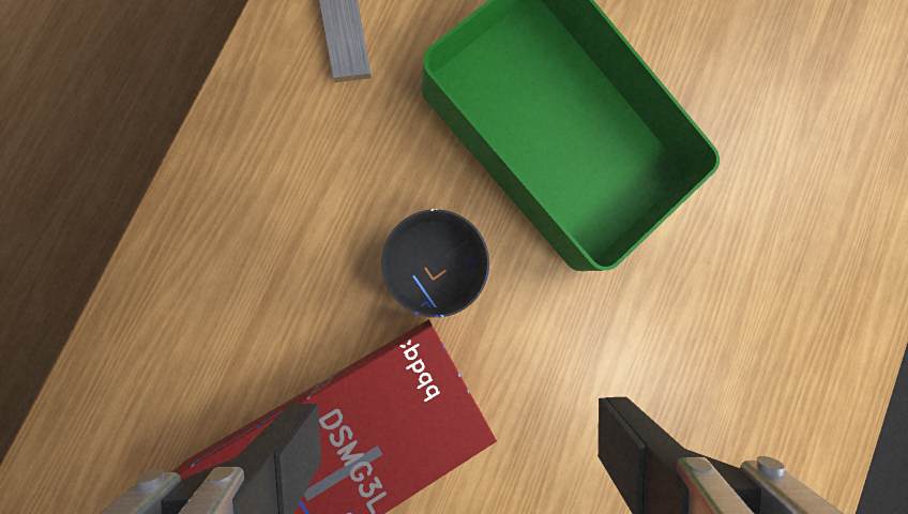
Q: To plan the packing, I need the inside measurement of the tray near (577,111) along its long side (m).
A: 0.160 metres
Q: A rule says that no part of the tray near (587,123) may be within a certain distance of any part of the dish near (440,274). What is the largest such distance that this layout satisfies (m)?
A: 0.035 metres
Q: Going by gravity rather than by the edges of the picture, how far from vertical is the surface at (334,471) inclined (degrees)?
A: 90 deg
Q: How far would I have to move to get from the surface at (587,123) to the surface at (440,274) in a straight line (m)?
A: 0.141 metres
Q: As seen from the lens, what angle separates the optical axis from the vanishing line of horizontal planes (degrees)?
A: 82 deg
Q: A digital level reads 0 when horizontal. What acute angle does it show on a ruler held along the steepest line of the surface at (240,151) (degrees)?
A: 0 deg
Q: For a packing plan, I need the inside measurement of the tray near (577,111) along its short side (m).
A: 0.104 metres
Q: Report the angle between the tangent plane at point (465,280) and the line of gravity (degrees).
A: 89 deg
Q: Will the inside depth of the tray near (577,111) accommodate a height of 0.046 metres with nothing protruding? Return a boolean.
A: false
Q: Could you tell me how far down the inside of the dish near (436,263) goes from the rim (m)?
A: 0.022 metres
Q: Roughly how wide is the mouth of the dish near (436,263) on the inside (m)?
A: 0.059 metres
